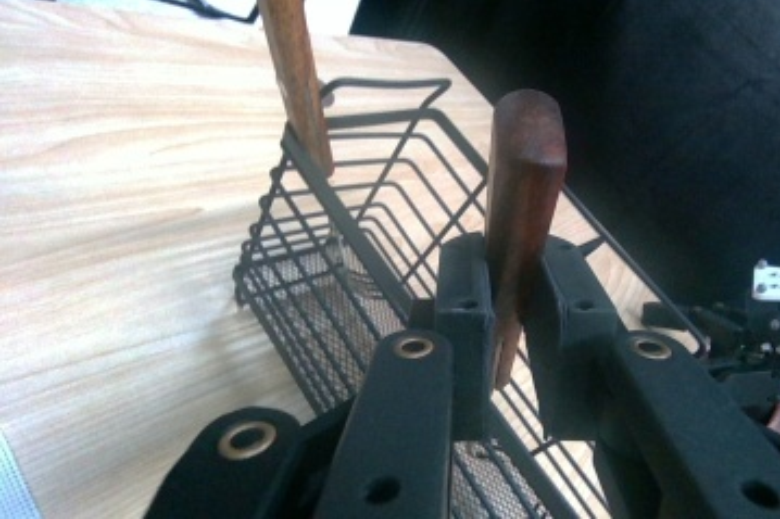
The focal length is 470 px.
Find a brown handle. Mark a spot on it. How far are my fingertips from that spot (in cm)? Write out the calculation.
Where the fingertips would meet: at (500, 290), depth ≈ 11.4 cm
Brown handle: at (305, 100), depth ≈ 15.4 cm
Ahead = object depth - fingertip depth = 15.4 - 11.4 = 4.0 cm
Right of the fingertips ≈ -6.0 cm
Down from the fingertips ≈ -5.9 cm
Distance = sqrt(ahead^2 + right^2 + down^2) = sqrt(4.0^2 + (-6.0)^2 + (-5.9)^2) = 9.3 cm
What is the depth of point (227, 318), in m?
0.243
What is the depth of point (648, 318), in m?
0.448
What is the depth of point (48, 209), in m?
0.229
